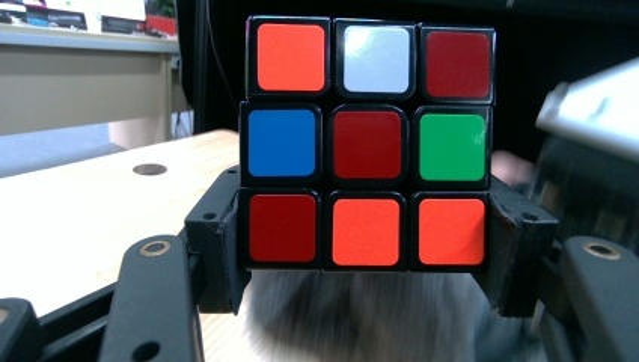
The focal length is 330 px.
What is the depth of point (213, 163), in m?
0.555
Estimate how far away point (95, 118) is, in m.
1.472
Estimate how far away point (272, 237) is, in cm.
8.4
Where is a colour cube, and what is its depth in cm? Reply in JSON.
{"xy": [366, 104], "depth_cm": 8.2}
